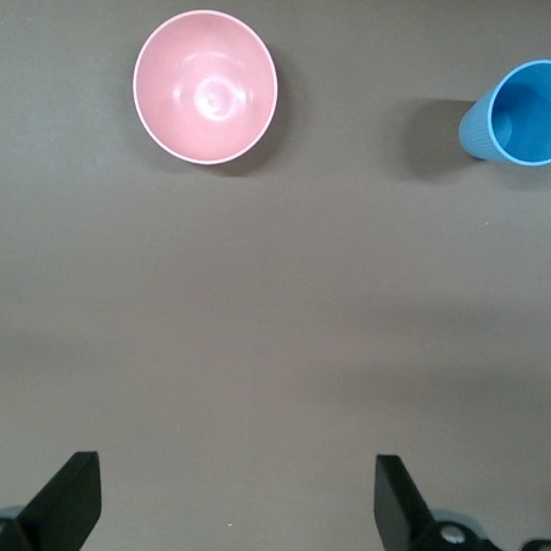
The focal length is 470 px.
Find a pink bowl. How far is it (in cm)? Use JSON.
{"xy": [206, 84], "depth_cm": 47.5}
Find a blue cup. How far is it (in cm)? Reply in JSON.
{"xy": [528, 122], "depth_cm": 45.4}
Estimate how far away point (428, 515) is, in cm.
11.6
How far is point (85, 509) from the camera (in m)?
0.14
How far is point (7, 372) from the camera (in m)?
0.56
